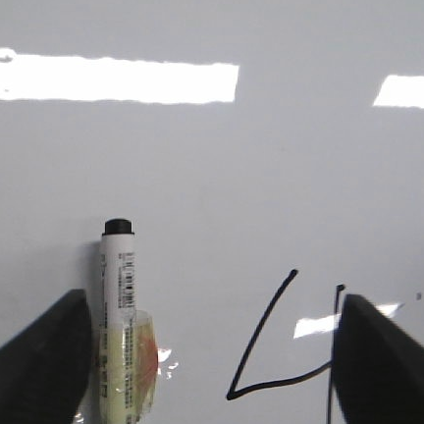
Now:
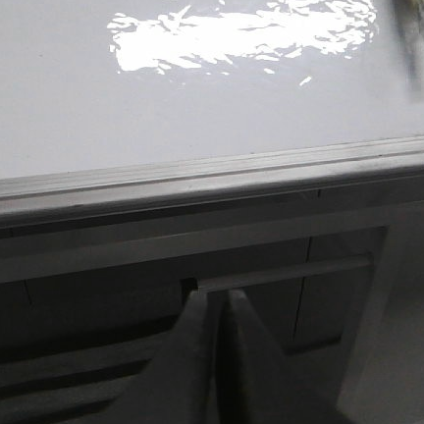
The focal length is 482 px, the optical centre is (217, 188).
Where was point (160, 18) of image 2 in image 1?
out of view
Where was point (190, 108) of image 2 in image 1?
out of view
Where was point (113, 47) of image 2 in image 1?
out of view
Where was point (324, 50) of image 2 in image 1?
out of view
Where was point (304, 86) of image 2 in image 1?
out of view
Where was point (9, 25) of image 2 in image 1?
out of view
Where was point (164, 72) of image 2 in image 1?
out of view
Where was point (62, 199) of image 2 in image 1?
out of view
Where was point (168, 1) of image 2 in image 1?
out of view
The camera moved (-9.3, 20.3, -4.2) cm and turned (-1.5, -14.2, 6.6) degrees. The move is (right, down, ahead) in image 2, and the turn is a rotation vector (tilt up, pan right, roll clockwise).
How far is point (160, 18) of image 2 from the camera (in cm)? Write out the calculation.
Same point in image 1: out of view, so can't triangulate
Depth ≈ 25.9 cm
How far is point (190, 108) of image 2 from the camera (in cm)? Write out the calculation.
Same point in image 1: out of view, so can't triangulate
Depth ≈ 25.4 cm
